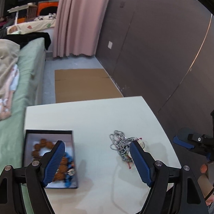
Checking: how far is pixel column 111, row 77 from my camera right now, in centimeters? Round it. 135
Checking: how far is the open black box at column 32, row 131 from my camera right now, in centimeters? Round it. 18
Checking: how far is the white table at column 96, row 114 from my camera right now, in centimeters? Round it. 33
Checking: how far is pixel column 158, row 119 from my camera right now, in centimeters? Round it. 77
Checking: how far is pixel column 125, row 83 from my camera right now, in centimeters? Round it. 112
